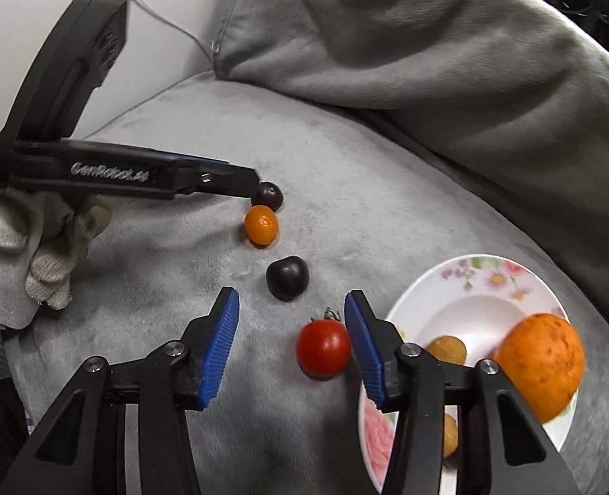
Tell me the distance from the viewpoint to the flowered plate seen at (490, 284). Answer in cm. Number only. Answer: 16.1
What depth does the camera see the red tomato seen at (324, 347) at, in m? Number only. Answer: 0.139
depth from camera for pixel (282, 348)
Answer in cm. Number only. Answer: 16.0
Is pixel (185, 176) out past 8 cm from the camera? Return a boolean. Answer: true
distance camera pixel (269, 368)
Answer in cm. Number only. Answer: 15.3
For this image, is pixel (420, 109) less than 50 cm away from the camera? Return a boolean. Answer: true
